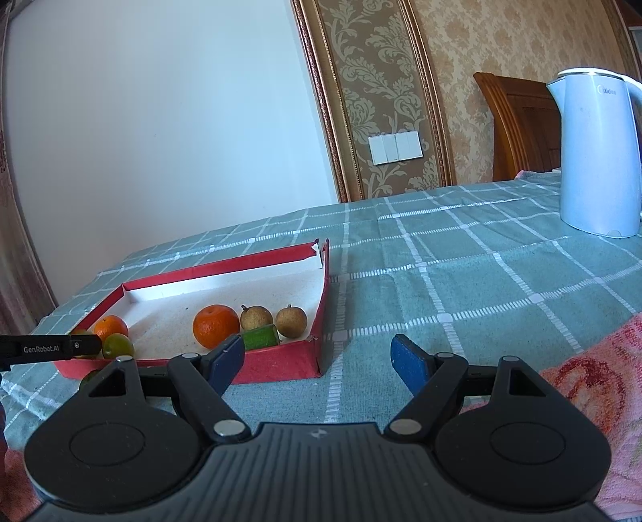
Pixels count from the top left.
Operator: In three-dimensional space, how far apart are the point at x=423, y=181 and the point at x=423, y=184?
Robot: approximately 0.011 meters
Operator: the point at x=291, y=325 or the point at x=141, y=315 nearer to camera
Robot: the point at x=291, y=325
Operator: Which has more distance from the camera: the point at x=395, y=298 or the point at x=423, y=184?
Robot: the point at x=423, y=184
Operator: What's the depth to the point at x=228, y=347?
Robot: approximately 0.116 meters
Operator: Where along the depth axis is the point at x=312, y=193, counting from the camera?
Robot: approximately 0.958 meters
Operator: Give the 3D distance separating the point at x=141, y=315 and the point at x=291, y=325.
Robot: approximately 0.240 meters
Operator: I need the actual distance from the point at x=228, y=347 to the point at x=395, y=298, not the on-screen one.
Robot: approximately 0.192 meters
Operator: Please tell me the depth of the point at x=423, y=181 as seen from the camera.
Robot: approximately 0.912 meters
